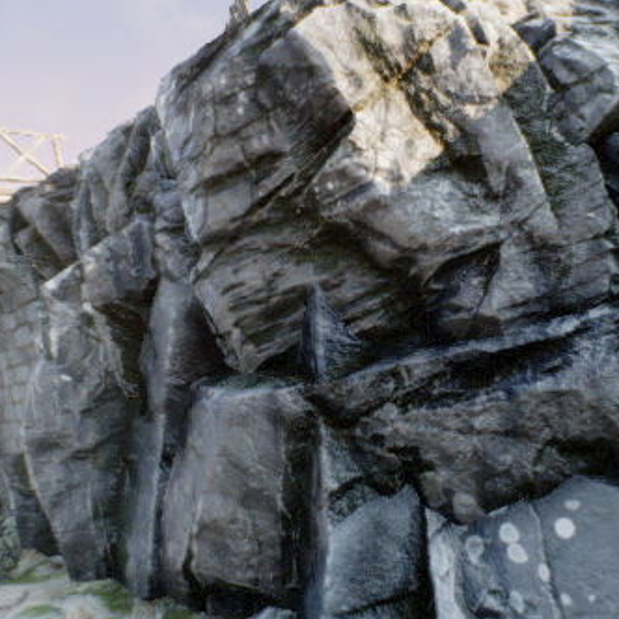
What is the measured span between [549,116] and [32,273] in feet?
32.3

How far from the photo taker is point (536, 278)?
610cm

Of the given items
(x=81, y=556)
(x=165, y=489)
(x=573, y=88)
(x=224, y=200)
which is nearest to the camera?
(x=573, y=88)

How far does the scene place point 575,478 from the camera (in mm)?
5603

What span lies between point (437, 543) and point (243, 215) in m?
4.19

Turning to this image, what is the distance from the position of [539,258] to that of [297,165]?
2.90m

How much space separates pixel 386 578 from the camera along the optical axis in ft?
19.0

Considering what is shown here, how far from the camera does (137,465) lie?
8.26 meters

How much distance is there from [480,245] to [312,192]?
196 centimetres

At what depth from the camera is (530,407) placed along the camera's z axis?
5.68 m

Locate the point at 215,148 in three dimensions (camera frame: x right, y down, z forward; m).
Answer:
(-1.10, -1.93, 7.29)

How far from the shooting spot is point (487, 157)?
6.23 m

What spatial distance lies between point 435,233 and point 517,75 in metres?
2.09

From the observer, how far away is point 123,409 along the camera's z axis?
8.59 m

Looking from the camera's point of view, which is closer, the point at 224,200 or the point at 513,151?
the point at 513,151

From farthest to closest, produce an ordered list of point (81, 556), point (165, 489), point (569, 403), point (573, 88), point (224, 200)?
point (81, 556) > point (165, 489) > point (224, 200) > point (573, 88) > point (569, 403)

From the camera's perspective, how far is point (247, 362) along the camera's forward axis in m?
7.24

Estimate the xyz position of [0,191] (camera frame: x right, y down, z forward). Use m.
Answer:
(-5.67, -2.20, 11.69)

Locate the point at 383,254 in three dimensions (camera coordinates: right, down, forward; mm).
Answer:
(824, -602, 6461)

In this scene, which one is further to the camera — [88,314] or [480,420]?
[88,314]

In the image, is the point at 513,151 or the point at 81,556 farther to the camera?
the point at 81,556

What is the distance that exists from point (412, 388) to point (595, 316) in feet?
6.51

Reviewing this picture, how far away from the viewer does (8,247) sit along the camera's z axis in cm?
1189
